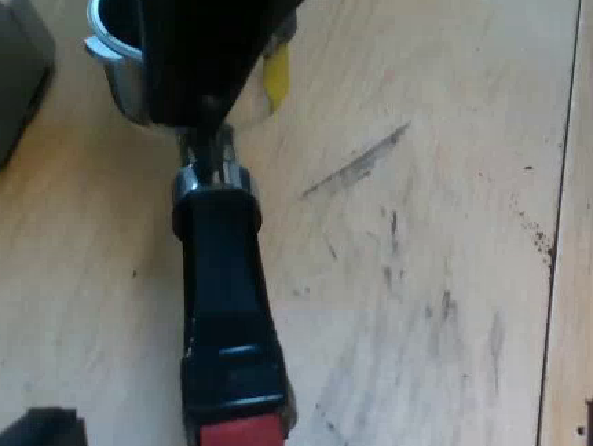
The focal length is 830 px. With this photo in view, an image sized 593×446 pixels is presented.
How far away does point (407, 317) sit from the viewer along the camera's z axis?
1.149 ft

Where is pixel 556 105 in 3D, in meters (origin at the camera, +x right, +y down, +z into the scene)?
(0.130, -0.058, 0.419)

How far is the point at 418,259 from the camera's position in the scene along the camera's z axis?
14.41 inches

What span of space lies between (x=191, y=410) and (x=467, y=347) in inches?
7.16

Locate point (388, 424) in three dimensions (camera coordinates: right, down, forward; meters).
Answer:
(0.036, 0.079, 0.324)

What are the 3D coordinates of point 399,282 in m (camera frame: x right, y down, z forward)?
(0.045, 0.026, 0.359)

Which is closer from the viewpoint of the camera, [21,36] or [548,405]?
[548,405]

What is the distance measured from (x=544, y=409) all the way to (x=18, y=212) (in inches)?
9.33

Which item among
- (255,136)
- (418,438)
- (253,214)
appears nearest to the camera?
(253,214)

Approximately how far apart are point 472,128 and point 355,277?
0.341 ft

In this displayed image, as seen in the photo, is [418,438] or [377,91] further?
[377,91]

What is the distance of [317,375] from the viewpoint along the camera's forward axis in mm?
334

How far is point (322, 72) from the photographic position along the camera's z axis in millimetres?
424

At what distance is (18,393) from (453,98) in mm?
244

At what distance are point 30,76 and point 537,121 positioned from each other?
0.239 metres

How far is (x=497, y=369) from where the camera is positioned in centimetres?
33.9

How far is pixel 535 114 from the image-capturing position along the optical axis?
16.37 inches

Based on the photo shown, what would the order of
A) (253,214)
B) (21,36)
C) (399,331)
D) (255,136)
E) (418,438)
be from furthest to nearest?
1. (255,136)
2. (21,36)
3. (399,331)
4. (418,438)
5. (253,214)

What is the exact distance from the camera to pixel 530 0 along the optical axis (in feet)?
1.508

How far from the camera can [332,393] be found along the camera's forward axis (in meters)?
0.330

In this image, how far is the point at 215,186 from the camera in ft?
0.771

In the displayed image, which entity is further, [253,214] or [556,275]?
[556,275]
